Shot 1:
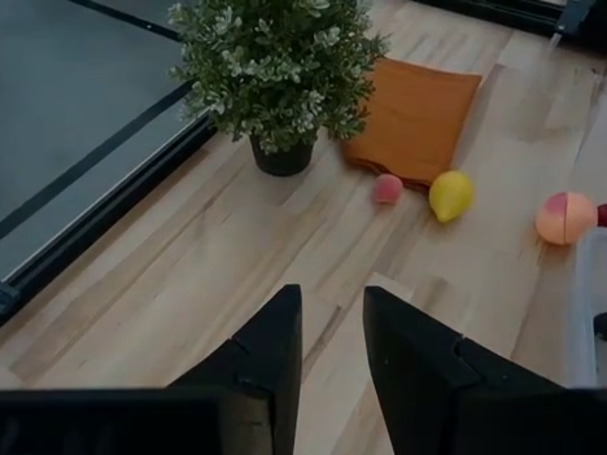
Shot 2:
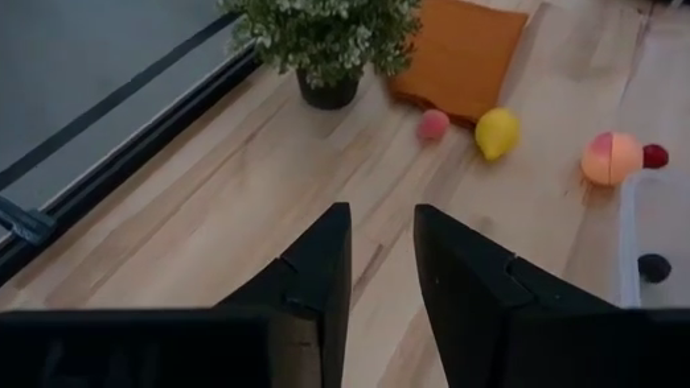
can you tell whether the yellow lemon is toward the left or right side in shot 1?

right

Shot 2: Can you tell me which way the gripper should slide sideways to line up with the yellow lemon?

right

